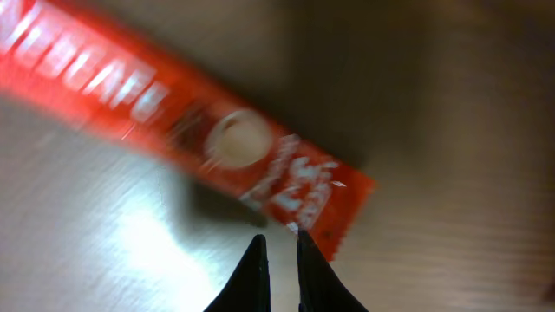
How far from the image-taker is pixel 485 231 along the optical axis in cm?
12.4

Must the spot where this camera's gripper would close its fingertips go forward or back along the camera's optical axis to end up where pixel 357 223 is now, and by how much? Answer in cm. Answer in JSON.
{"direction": "forward", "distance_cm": 1.9}

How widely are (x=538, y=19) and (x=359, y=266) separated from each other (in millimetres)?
119

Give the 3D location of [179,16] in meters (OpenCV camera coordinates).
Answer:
(-0.030, -0.044, 0.089)

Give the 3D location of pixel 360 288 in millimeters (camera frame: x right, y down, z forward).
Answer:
(37, 58, 121)

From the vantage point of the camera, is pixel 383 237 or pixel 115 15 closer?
pixel 115 15

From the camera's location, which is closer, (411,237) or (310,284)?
(310,284)

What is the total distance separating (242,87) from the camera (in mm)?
96

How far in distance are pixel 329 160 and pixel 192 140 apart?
0.154ft

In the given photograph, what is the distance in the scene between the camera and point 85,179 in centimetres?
9.5

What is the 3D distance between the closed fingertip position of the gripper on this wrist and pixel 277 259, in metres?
0.018

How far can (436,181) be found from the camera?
0.378ft

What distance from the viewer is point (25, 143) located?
0.294 feet

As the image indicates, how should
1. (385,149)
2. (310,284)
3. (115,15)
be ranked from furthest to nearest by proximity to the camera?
(385,149)
(115,15)
(310,284)

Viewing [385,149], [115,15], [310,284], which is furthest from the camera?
[385,149]

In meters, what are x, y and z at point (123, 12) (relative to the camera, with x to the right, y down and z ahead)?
(-0.047, -0.044, 0.086)

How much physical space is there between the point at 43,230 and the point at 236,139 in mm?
74

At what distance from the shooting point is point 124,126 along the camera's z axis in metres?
0.084

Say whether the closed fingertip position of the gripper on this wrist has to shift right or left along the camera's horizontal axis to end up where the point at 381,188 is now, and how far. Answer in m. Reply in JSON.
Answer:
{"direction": "right", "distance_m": 0.043}

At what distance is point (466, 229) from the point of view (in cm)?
12.3

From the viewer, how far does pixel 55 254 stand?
3.87 inches

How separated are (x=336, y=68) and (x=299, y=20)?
0.021m

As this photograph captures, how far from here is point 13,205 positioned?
93 millimetres

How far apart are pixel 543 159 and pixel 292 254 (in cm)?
11.6

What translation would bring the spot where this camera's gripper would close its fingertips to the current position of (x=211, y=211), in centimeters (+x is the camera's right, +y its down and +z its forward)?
(-2.3, -1.4, 0.9)
